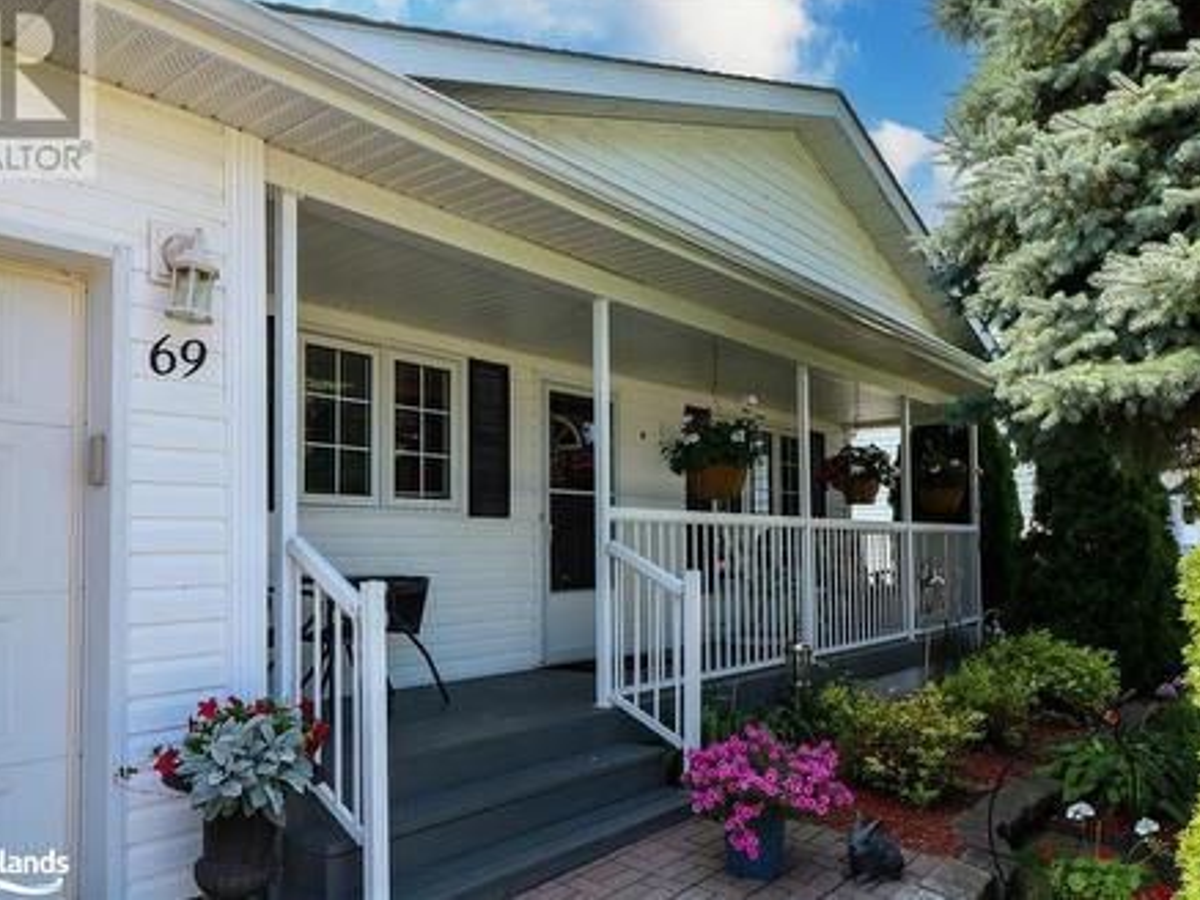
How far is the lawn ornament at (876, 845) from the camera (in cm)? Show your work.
Endpoints: (876, 819), (876, 881)
True size ≈ 26.2 cm
Size in pixels = 881 - 819 = 62 px
Focal length ≈ 970 px
Depth = focal length * true size / size in pixels = 970 * 26.2 / 62 = 409.9 cm
